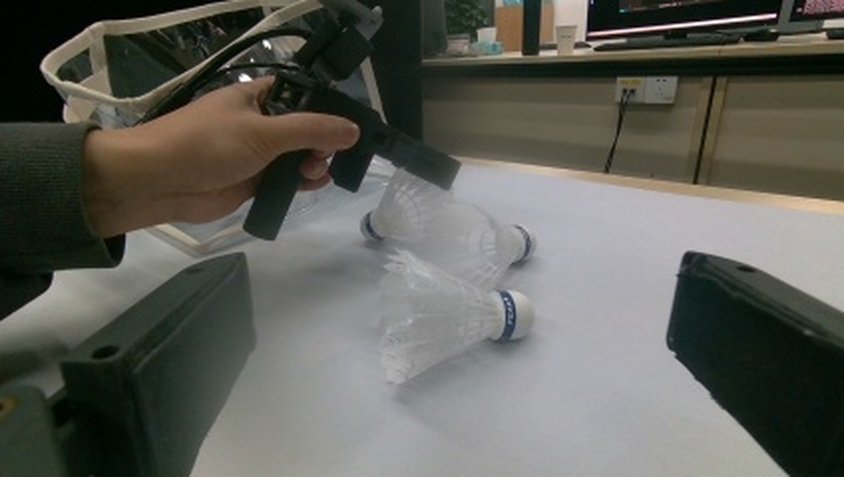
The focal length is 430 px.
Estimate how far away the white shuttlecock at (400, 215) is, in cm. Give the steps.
Real span ≈ 5.3 cm
Opposite edges: (386, 237), (425, 181)
Span in the image = √((425 − 386)² + (237 − 181)²) = 68 px
Depth = focal length × real span / span in the image = 430 × 5.3 / 68 = 33.5 cm
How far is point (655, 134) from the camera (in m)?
1.368
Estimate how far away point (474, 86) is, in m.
1.692
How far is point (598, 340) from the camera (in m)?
0.224
